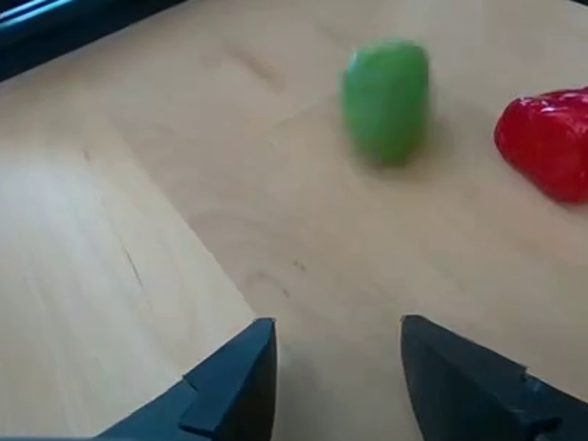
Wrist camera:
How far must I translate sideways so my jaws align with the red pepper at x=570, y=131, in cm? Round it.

6 centimeters to the right

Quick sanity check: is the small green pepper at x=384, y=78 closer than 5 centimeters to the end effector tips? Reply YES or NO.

NO

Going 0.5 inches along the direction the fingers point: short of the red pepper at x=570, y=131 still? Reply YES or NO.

YES

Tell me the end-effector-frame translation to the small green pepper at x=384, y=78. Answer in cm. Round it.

2 centimeters to the right / 6 centimeters up / 5 centimeters forward

